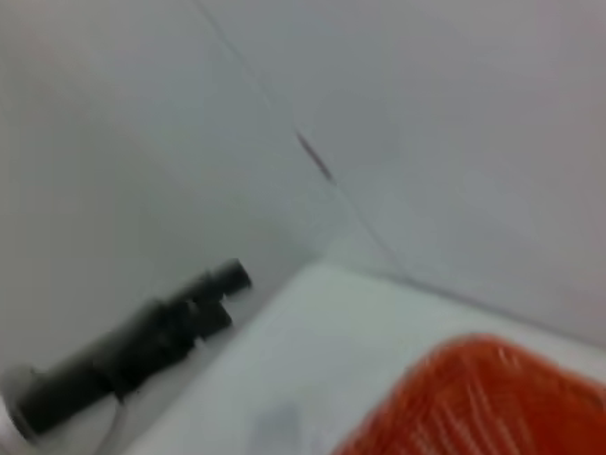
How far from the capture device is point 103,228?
2.670 ft

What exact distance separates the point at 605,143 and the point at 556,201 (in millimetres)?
60

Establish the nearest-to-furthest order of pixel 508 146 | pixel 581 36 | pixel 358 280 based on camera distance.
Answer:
pixel 581 36 < pixel 508 146 < pixel 358 280

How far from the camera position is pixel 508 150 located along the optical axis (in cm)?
39.0

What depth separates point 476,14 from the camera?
333 millimetres

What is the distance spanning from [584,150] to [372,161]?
0.17 m

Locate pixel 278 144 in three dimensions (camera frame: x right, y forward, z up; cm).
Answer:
(-1.7, 57.6, 5.7)

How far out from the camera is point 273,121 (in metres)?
0.55

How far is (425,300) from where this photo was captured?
0.61 meters

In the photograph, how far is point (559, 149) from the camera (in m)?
0.36

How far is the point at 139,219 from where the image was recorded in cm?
84.0

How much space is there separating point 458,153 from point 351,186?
5.15 inches

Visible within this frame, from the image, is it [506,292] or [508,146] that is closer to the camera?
[508,146]

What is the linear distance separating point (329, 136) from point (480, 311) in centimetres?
15.8

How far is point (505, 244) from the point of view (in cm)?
46.1

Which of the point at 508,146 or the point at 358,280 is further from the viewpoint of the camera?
the point at 358,280

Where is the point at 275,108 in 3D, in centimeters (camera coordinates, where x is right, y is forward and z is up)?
(-1.8, 53.7, 7.6)
